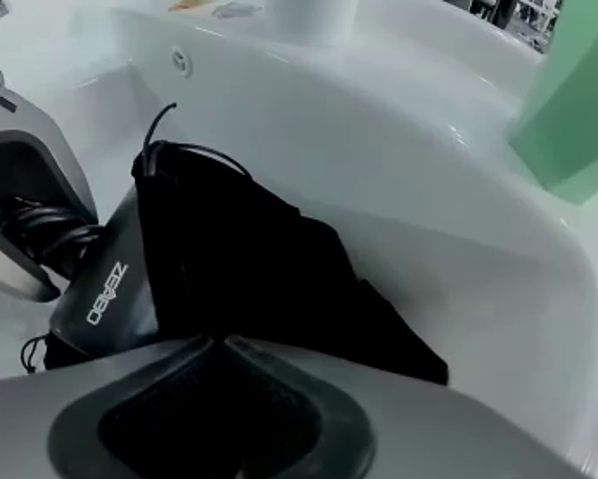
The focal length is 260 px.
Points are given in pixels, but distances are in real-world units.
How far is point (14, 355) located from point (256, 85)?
0.980ft

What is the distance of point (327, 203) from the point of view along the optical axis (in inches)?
6.76

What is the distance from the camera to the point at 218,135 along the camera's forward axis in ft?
0.637

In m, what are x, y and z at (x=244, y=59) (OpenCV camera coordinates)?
(-0.028, -0.110, 0.136)

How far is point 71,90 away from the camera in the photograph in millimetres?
168

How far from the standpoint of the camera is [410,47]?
134 millimetres

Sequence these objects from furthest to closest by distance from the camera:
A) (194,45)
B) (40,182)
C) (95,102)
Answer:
(95,102)
(194,45)
(40,182)

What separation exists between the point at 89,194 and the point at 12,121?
0.070 m

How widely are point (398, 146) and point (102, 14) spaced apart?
33.2cm

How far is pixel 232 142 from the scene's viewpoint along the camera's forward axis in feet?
0.624

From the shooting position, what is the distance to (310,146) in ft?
0.497

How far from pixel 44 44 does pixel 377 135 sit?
0.441 meters

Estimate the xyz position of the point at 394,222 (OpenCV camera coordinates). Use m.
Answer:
(0.053, -0.009, 0.148)

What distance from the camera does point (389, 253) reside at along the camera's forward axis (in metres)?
0.163

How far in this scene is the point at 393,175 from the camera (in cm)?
13.2

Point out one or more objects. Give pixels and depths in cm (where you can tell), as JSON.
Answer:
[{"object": "black drawstring bag", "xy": [251, 263]}, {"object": "dryer", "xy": [102, 282], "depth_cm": 9.6}]

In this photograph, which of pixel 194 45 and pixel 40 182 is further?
pixel 194 45

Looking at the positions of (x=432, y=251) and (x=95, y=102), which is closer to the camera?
(x=432, y=251)
